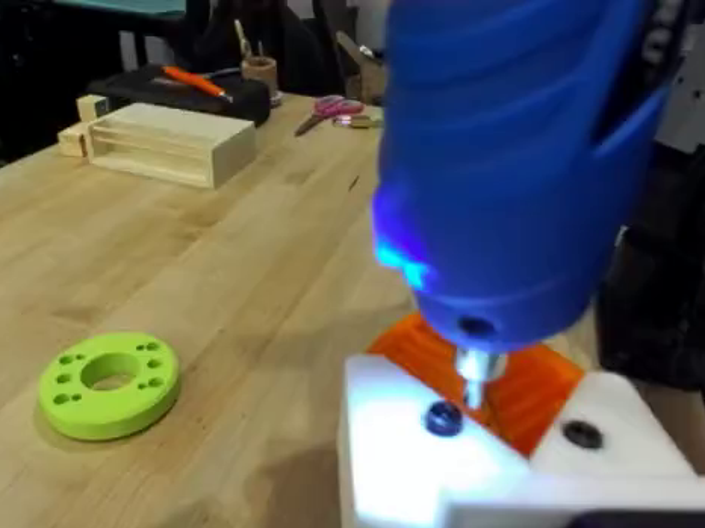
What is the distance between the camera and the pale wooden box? Roughly 67.8 centimetres from the viewpoint.
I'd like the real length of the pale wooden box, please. 21.2 centimetres.
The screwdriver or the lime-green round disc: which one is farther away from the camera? I think the lime-green round disc.
